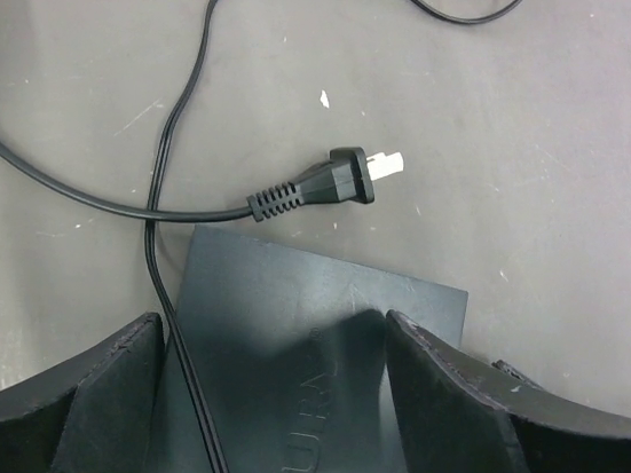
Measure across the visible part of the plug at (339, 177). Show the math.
Real span ≈ 5.1 cm
Endpoints: (264, 190), (403, 167)
Apparent span = √((403 − 264)² + (190 − 167)²) = 141 px
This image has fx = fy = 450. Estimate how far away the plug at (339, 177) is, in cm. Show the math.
Depth = focal length × real span ÷ apparent span = 450 × 5.1 ÷ 141 = 16.3 cm
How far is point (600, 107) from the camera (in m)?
0.207
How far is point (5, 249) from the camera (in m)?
0.150
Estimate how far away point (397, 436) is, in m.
0.152
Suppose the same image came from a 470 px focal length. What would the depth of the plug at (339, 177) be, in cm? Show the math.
Depth = focal length × real span ÷ apparent span = 470 × 5.1 ÷ 141 = 17.0 cm
